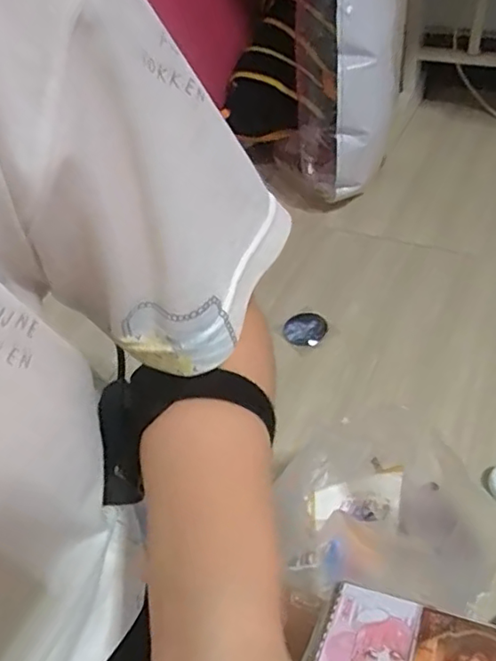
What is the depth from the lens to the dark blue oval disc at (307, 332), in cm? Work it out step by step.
Opposite edges: (281, 330), (328, 330)
Real size across the view ≈ 6.1 cm
Size in the image = 328 - 281 = 47 px
Focal length ≈ 570 px
Distance = focal length × real size / size in the image = 570 × 6.1 / 47 = 74.0 cm
